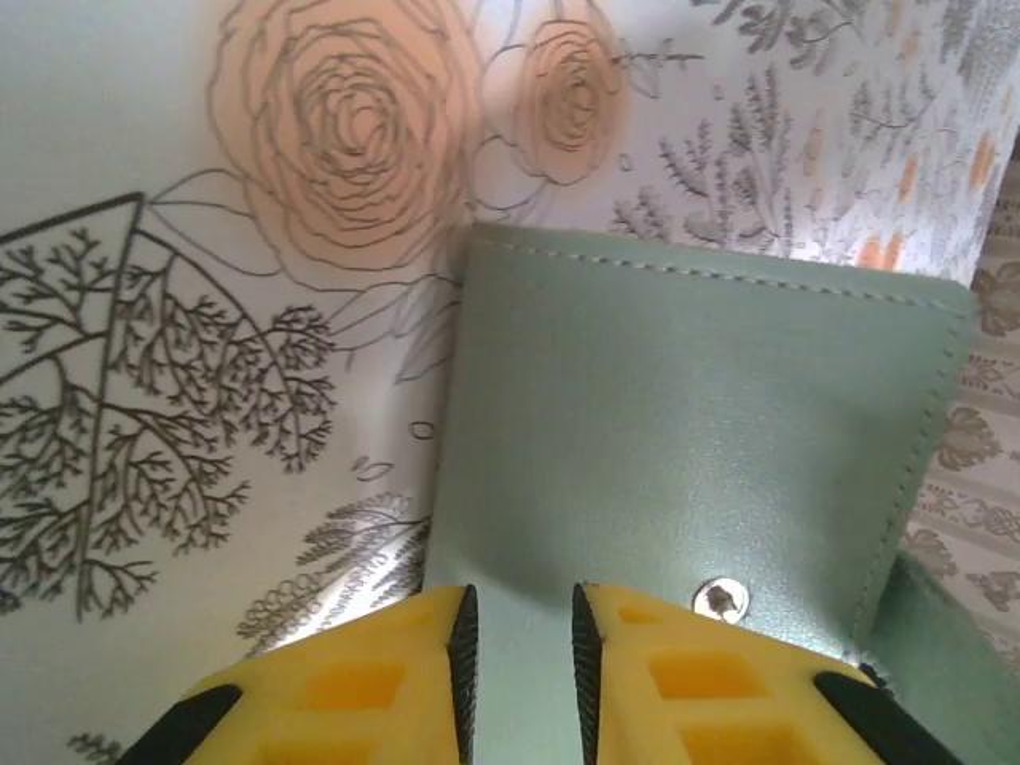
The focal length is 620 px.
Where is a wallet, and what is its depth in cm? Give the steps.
Location: (678, 418)
Edges: (437, 494), (915, 494)
Span in the image = 915 - 437 = 478 px
Actual span ≈ 7.2 cm
Distance = focal length * actual span / span in the image = 620 * 7.2 / 478 = 9.3 cm
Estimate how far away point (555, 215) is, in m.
0.11
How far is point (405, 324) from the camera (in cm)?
9.3
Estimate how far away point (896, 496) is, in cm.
8.9
